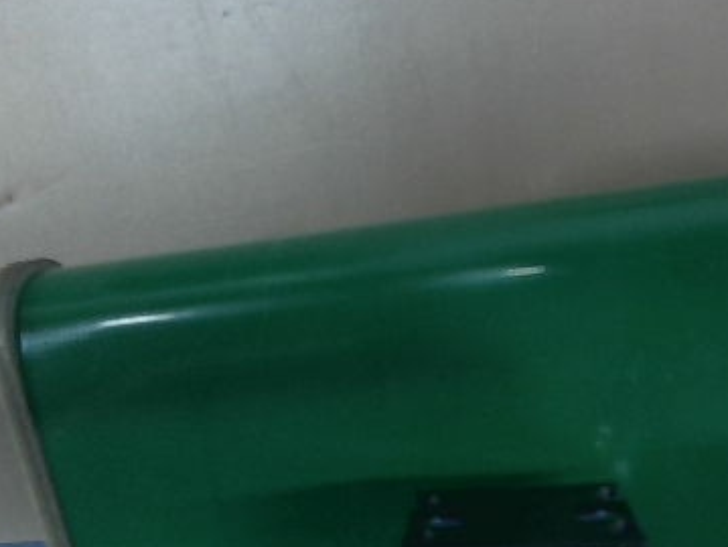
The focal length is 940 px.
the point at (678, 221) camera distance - 14cm
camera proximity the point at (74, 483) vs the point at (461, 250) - The point at (461, 250)
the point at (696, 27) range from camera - 20cm
